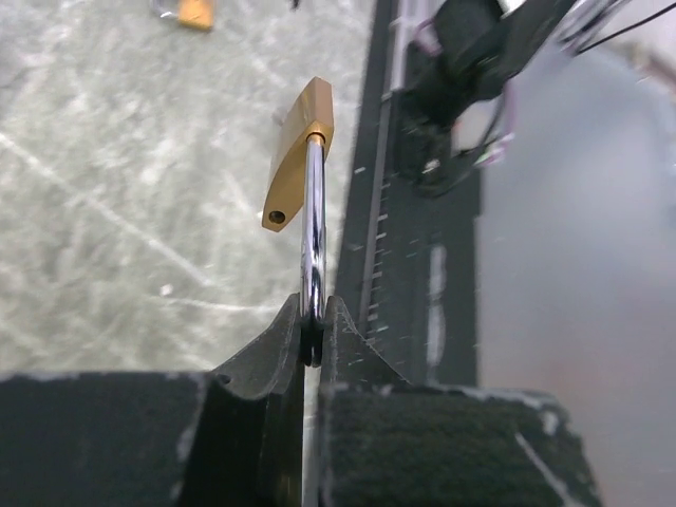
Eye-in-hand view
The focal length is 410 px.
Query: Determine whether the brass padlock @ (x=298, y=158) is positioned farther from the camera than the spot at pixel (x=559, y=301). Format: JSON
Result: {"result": false}
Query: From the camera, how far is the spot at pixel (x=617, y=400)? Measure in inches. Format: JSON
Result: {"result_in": 17.5}
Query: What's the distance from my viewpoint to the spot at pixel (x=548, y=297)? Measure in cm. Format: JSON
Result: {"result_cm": 45.8}
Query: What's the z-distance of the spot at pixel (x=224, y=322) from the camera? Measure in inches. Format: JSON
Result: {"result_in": 12.9}
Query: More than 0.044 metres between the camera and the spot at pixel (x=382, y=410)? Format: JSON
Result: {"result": false}
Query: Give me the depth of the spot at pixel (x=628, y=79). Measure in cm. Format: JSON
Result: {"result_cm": 69.6}
